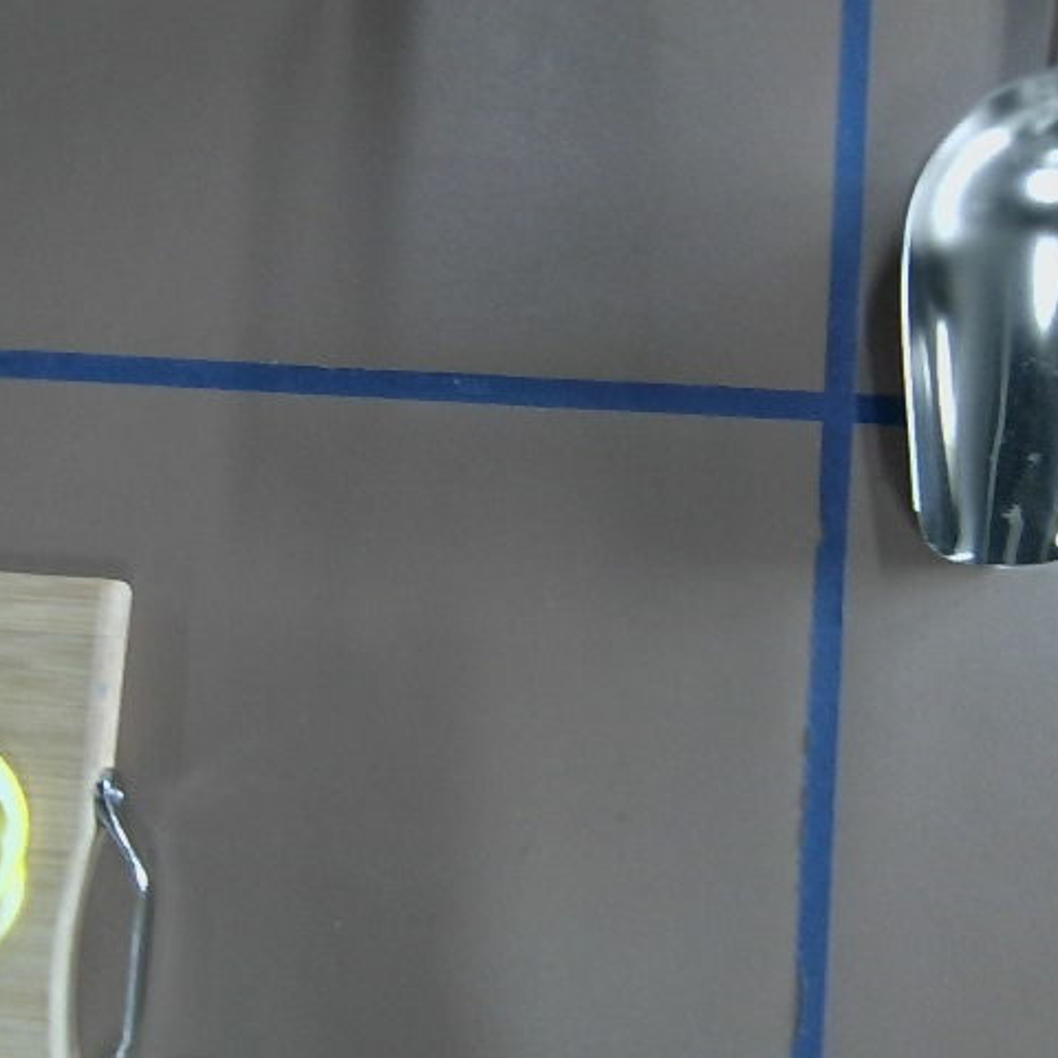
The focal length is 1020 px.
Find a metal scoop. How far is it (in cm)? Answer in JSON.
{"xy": [1021, 254], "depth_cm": 30.4}
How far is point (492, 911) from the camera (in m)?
0.326
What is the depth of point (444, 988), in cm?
32.5
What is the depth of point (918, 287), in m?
0.306
